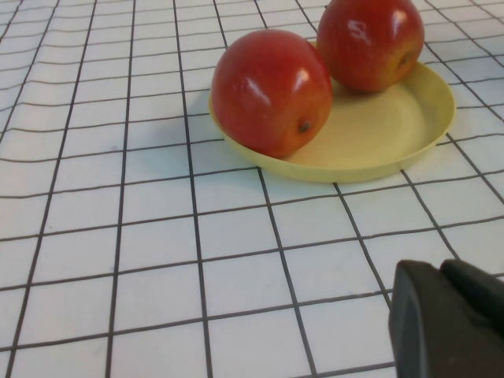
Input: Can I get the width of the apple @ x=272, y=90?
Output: It's about 3.0 inches across.
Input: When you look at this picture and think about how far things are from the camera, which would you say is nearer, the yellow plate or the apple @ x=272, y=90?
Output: The apple sits closer.
